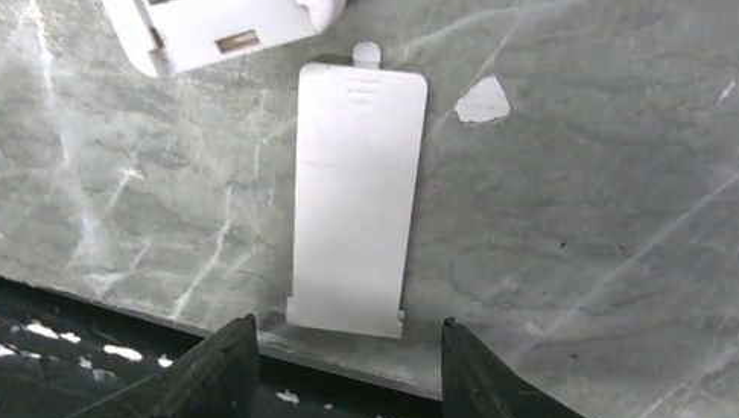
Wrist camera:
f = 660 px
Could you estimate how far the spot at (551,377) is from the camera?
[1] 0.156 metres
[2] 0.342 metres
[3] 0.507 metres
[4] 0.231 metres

[1] 0.156 metres

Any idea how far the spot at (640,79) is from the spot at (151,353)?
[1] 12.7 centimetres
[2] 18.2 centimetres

[1] 12.7 centimetres

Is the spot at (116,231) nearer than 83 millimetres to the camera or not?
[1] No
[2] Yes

[1] No

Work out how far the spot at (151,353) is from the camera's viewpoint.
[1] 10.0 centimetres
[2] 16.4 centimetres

[2] 16.4 centimetres

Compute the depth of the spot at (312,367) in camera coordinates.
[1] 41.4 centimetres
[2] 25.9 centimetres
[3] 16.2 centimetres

[3] 16.2 centimetres

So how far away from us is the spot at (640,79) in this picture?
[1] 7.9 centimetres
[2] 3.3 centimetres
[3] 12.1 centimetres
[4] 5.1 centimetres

[3] 12.1 centimetres

